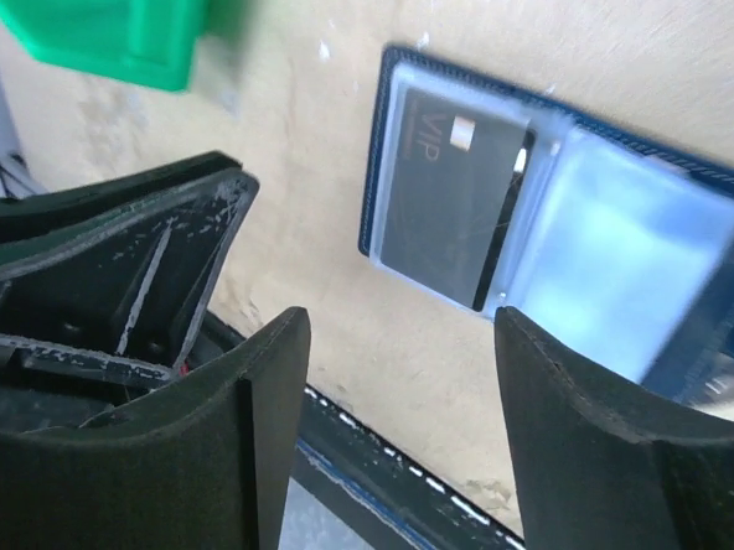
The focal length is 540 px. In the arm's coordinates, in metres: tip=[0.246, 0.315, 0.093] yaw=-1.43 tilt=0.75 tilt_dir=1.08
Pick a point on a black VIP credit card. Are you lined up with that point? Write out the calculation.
Black VIP credit card: at (464, 150)
Going straight down, the gripper lands at: (523, 228)
Offset right in the image ≈ -0.027 m
Offset up in the image ≈ 0.026 m
Image right, in the arm's axes = (cos(yaw), sin(yaw)) = (cos(-1.43), sin(-1.43)) = (0.140, -0.990)
Image up, in the arm's axes = (-sin(yaw), cos(yaw)) = (0.990, 0.140)
Move = offset right * image right + offset up * image up = -0.027 * (0.140, -0.990) + 0.026 * (0.990, 0.140) = (0.022, 0.030) m
New position = tip + move = (0.246, 0.315) + (0.022, 0.030) = (0.268, 0.345) m
Distance to move = sqrt(0.022^2 + 0.030^2) = 0.037 m
Lined up (within 0.02 m)? 0.037 >= 0.02, so no
